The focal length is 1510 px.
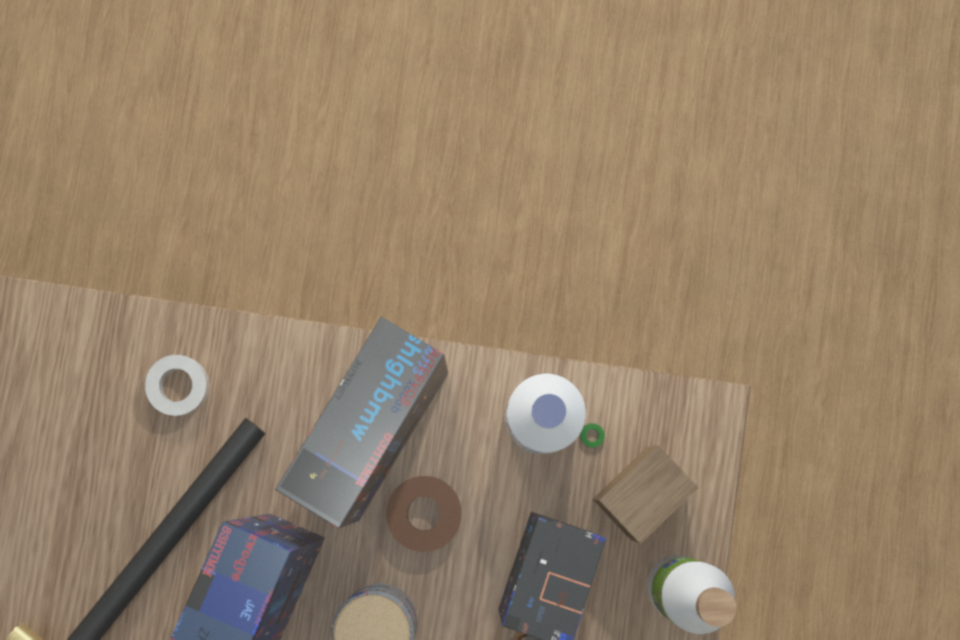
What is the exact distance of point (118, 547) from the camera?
143.3 centimetres

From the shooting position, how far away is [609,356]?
2.169m

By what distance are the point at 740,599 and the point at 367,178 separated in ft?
2.643

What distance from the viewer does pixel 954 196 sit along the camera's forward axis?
7.207 ft

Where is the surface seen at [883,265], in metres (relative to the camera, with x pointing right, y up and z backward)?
(0.585, 0.079, -2.186)

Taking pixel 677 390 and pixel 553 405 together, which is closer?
pixel 553 405

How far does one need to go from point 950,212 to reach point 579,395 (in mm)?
1060

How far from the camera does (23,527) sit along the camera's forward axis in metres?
1.434

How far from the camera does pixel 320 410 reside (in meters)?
1.448

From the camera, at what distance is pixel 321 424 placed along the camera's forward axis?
122.1 centimetres

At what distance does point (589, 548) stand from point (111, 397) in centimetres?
49.5

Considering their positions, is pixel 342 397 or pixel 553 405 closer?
pixel 342 397

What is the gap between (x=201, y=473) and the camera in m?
1.421

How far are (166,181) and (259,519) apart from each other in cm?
98.5

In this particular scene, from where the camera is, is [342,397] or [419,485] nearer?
[342,397]

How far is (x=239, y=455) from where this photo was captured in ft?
4.657

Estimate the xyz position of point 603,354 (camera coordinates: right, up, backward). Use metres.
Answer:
(0.178, -0.050, -2.169)
